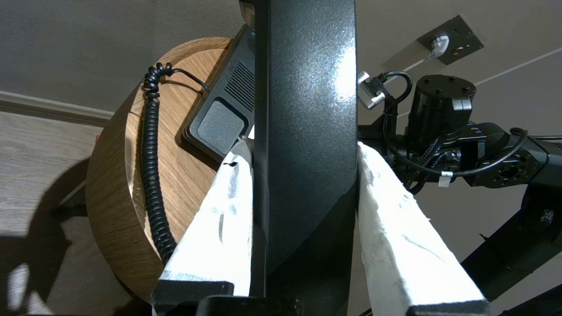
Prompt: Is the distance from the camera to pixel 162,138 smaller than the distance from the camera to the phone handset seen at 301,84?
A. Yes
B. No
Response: B

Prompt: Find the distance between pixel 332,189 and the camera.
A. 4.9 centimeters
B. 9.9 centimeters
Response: B

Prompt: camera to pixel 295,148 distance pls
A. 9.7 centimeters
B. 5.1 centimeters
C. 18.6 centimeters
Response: A

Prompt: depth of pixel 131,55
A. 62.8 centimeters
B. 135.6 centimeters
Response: A

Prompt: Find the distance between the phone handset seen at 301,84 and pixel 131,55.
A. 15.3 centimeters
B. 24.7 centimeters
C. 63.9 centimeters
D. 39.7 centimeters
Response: C

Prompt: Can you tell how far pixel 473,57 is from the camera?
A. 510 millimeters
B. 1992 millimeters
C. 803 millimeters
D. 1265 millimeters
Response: C

